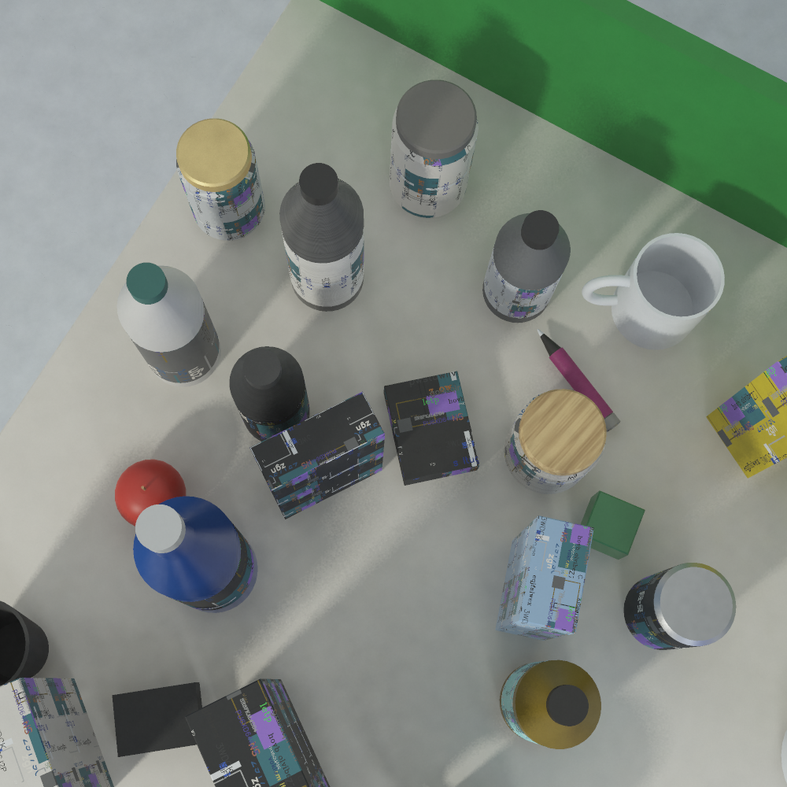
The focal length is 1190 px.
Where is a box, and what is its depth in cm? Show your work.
Position in the image: (430, 428)
Edges: (420, 378), (442, 477)
Span in the image = √((442 - 420)² + (477 - 378)²) = 101 px
True span ≈ 9.2 cm
Depth = focal length · true span / span in the image = 1190 · 9.2 / 101 = 108.4 cm
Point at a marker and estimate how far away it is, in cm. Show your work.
Position in the image: (578, 379)
Edges: (537, 329), (613, 426)
Span in the image = √((613 - 537)² + (426 - 329)²) = 123 px
True span ≈ 11.5 cm
Depth = focal length · true span / span in the image = 1190 · 11.5 / 123 = 111.3 cm
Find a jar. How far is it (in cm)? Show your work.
Position in the image: (432, 148)
Edges: (391, 143), (473, 154)
Span in the image = √((473 - 391)² + (154 - 143)²) = 83 px
True span ≈ 7.2 cm
Depth = focal length · true span / span in the image = 1190 · 7.2 / 83 = 103.2 cm
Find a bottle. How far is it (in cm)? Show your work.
Position in the image: (169, 324)
Edges: (135, 345), (202, 300)
Span in the image = √((202 - 135)² + (345 - 300)²) = 81 px
True span ≈ 6.7 cm
Depth = focal length · true span / span in the image = 1190 · 6.7 / 81 = 98.4 cm
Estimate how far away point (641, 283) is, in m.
1.13
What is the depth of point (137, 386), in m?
1.10
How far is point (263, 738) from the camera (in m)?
0.82
